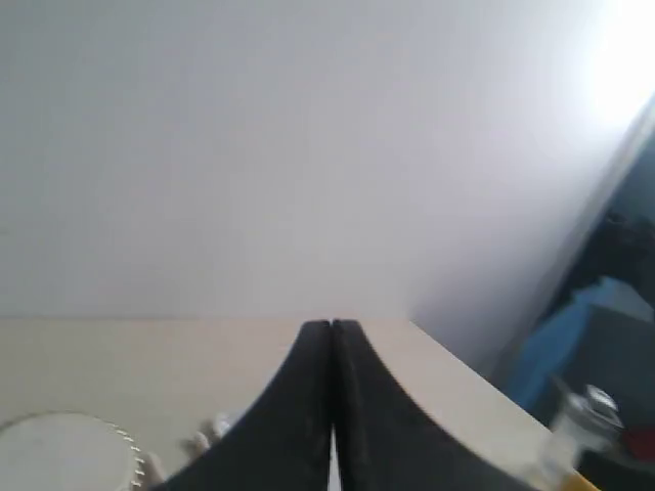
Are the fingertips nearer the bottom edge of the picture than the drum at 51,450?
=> No.
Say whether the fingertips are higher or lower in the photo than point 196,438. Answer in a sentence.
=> The fingertips are higher in the photo.
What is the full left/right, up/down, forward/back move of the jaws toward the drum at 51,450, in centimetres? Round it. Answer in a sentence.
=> Go 21 cm left, 22 cm down and 19 cm forward.
